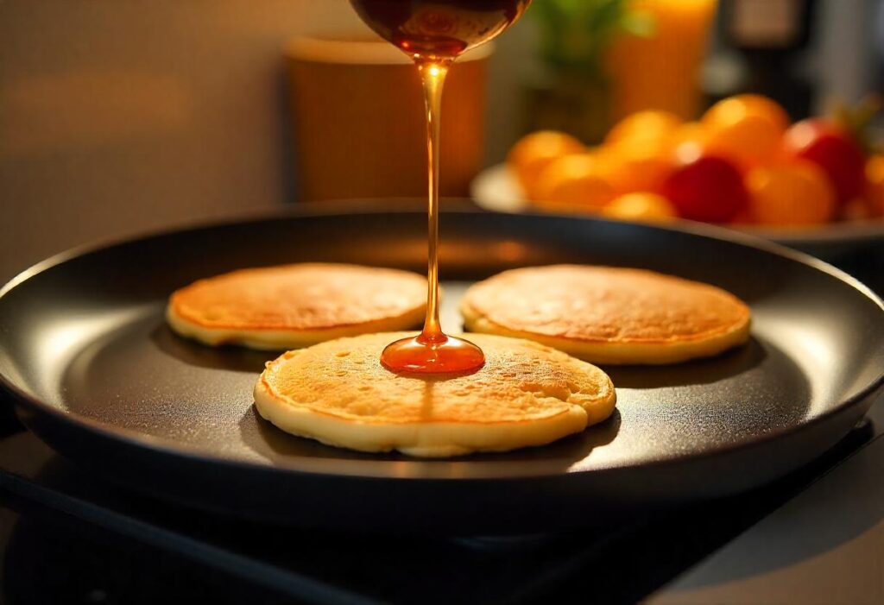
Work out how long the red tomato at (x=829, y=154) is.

0.07 m

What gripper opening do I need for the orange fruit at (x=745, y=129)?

0.06 m

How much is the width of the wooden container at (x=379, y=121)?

0.14 m

